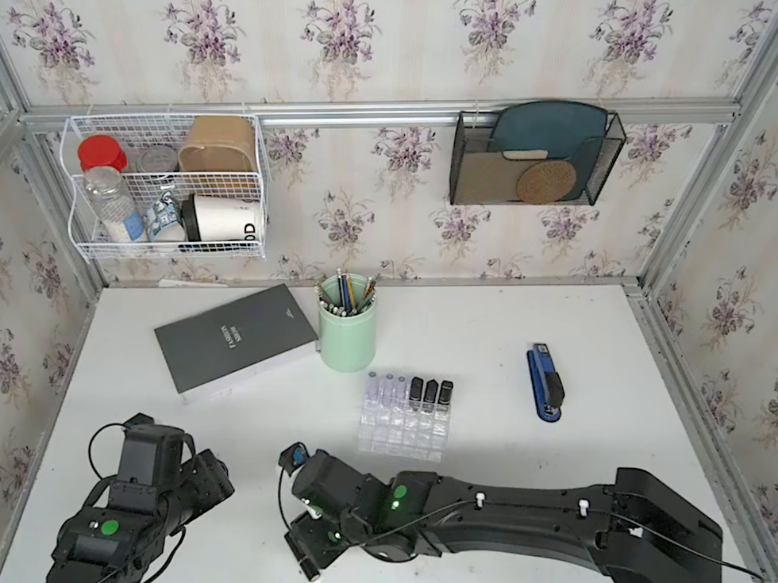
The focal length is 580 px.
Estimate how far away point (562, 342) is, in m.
1.113
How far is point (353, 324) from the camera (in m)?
0.971
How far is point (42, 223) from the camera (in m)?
1.078
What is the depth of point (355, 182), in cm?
110.0
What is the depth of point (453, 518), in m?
0.552
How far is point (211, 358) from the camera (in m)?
1.052
